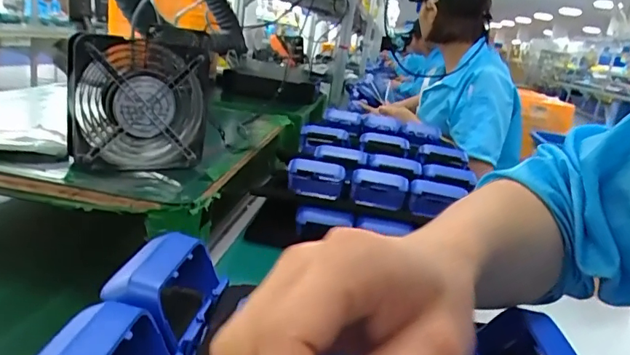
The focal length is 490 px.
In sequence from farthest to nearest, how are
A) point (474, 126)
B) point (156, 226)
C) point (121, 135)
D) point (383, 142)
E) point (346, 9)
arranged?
point (346, 9) > point (474, 126) > point (383, 142) > point (121, 135) > point (156, 226)

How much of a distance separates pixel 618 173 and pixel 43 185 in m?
0.516

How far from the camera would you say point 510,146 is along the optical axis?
1.290 metres

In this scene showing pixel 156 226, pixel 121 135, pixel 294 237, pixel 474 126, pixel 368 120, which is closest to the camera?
pixel 156 226

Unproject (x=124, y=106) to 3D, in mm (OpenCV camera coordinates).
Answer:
(-215, -80, 555)

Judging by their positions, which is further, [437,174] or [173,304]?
[437,174]

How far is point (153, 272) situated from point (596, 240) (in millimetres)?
298

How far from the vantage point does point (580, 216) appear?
337 mm

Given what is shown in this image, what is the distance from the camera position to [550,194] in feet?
1.134

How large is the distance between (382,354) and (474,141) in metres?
1.108

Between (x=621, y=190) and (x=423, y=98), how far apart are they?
43.91 inches

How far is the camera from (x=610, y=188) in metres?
0.320

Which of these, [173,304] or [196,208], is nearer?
[173,304]

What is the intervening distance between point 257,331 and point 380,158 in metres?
0.609

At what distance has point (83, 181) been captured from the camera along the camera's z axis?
1.714 ft

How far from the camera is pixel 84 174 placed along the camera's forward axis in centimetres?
54.2

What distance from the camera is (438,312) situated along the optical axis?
0.595 feet

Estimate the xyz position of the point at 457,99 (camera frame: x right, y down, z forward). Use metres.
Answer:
(0.367, -0.202, 1.267)

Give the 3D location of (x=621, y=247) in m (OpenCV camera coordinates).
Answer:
(0.204, 0.047, 0.327)

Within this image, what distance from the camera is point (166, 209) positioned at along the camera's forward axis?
499 millimetres

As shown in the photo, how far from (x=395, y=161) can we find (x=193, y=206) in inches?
14.09

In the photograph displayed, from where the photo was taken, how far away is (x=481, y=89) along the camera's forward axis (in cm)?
117.7

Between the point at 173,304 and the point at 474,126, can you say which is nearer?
the point at 173,304
